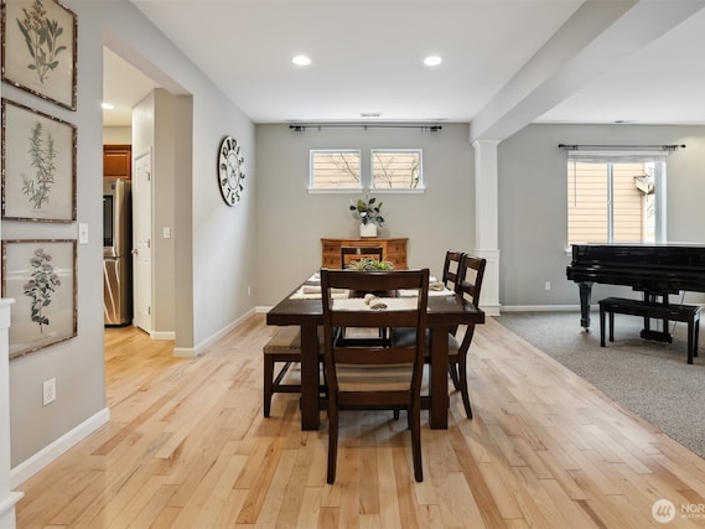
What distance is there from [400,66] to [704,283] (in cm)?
329

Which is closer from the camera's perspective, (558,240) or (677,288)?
(677,288)

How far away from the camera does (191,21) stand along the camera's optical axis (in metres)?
3.14

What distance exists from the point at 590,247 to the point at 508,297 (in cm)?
179

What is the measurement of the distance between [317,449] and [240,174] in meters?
3.92

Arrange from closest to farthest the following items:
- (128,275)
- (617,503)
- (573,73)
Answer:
(617,503) → (573,73) → (128,275)

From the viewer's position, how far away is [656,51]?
3.59 m

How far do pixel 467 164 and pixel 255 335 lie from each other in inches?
145

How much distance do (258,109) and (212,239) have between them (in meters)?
1.92

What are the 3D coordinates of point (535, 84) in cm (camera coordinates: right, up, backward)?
(157, 154, -360)

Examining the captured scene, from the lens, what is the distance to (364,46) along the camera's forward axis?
11.5ft

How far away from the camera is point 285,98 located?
4.85 meters

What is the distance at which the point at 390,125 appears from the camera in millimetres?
5940

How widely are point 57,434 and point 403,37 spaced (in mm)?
3407

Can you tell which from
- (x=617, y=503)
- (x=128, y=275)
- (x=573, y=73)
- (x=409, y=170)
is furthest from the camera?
(x=409, y=170)

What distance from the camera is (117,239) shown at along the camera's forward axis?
4.94 metres

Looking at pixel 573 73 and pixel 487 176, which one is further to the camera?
pixel 487 176

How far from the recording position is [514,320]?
17.4 feet

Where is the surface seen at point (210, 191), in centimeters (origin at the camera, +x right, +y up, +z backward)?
(-140, 72, -427)

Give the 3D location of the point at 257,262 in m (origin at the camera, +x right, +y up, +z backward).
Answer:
(-1.34, 0.04, -6.10)

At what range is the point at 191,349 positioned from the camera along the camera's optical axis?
3.85m

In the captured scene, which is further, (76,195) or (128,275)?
(128,275)

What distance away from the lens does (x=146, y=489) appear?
71.4 inches
